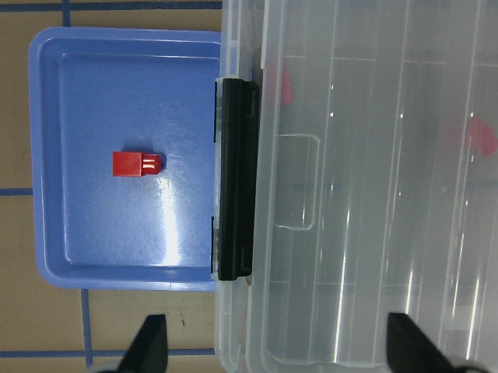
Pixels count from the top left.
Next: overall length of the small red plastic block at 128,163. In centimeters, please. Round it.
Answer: Approximately 6 cm.
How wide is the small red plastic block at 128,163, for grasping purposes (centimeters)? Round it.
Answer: I'd estimate 3 cm.
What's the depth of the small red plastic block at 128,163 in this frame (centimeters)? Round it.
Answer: Roughly 45 cm from the viewpoint.
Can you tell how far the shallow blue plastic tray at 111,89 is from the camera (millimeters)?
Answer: Approximately 471 mm.
